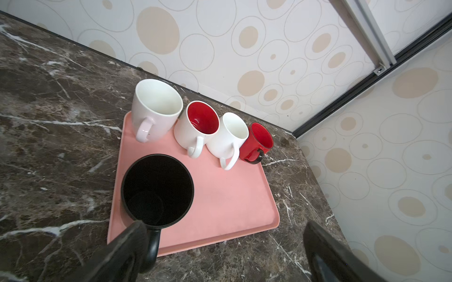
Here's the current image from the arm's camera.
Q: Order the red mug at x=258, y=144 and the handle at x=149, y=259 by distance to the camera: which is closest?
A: Comparing the red mug at x=258, y=144 and the handle at x=149, y=259, the smaller distance from the camera belongs to the handle.
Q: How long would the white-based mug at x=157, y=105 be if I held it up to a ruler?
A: Judging from the image, the white-based mug at x=157, y=105 is about 4.3 inches long.
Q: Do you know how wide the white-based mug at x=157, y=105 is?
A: Width-wise, the white-based mug at x=157, y=105 comes in at 3.0 inches.
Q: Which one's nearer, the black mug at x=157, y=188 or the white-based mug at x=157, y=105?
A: Comparing the black mug at x=157, y=188 with the white-based mug at x=157, y=105, the nearer to the camera is the black mug.
